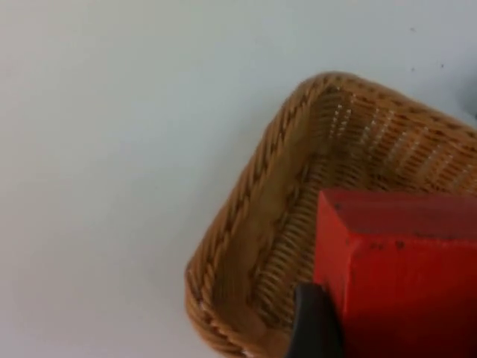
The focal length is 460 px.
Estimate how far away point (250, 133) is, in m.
0.357
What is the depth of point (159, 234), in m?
0.321
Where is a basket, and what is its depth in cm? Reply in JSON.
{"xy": [345, 132], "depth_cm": 32.6}
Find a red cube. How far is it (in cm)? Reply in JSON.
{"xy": [396, 256], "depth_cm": 9.4}
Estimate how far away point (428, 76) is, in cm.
38.8
